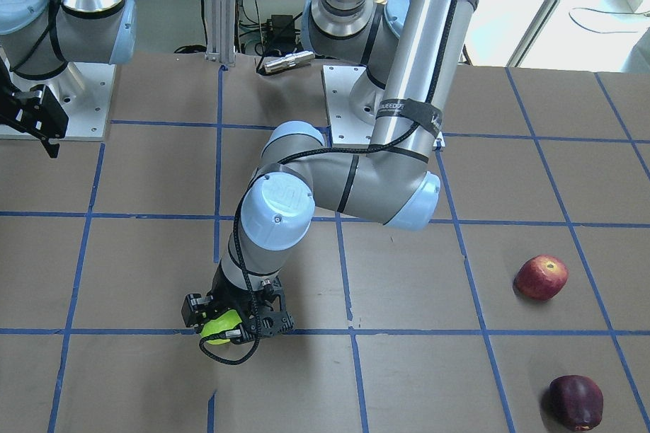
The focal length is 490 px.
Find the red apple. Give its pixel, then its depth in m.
(539, 277), 0.870 m
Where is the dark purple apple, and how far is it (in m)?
(576, 401), 0.757 m
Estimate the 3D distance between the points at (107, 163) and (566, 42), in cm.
267.1
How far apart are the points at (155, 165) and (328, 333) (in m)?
0.496
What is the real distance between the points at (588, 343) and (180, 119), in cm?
91.0
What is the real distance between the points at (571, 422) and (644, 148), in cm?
72.8
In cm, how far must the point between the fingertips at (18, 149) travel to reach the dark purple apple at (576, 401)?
87.6
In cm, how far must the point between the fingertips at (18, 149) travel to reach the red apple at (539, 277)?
85.3
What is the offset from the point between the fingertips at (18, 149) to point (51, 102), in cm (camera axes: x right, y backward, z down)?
7.2, 7.5, -3.4
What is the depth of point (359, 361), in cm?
83.7
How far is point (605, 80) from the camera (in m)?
1.221
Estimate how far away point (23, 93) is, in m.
0.521
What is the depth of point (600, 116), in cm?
116.4
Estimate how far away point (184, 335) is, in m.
0.843
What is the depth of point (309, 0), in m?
0.948
